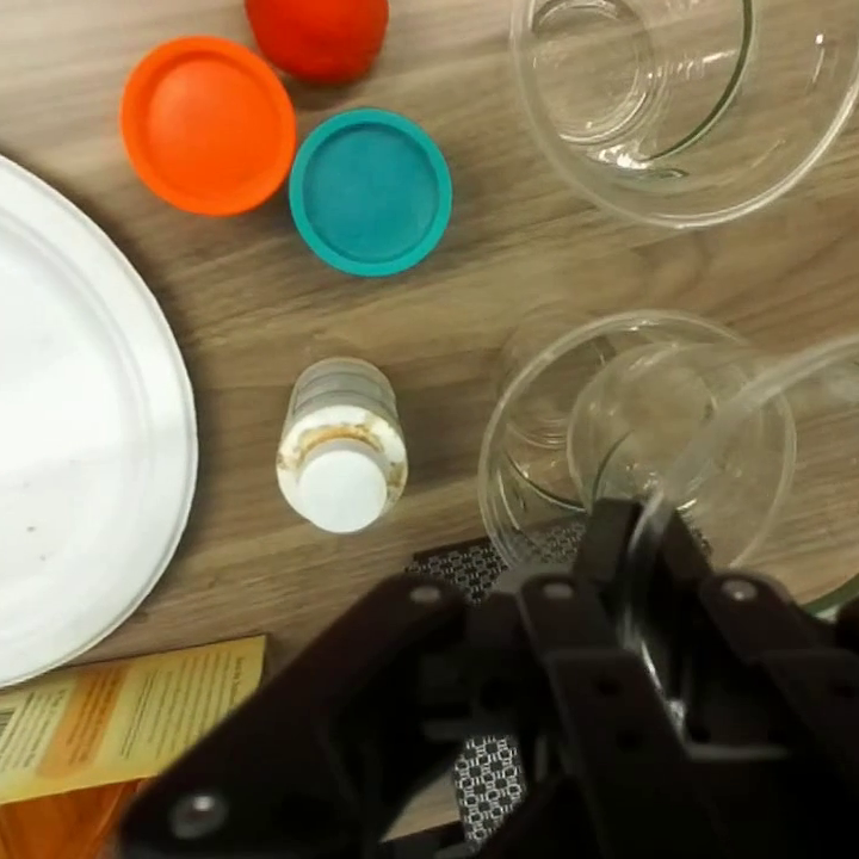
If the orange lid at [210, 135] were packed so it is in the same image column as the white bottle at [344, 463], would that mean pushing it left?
no

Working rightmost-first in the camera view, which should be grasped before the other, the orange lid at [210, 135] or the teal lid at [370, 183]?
the teal lid

